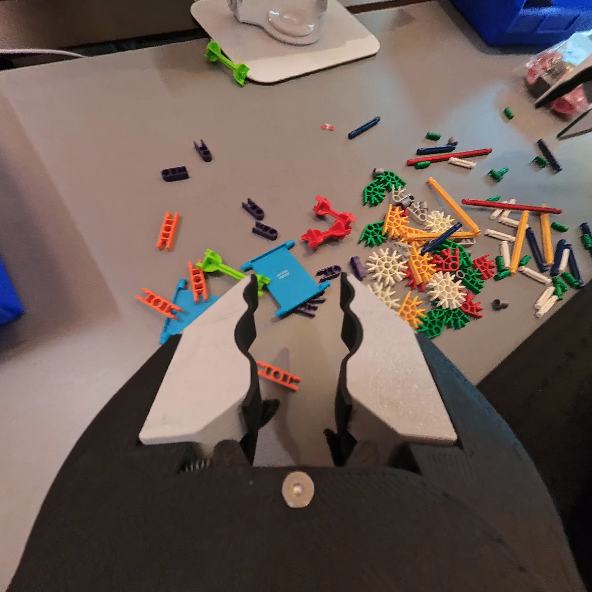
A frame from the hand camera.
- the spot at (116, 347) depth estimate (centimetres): 19.9
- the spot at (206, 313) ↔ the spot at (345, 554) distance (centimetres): 8.2
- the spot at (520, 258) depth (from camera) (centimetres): 29.3
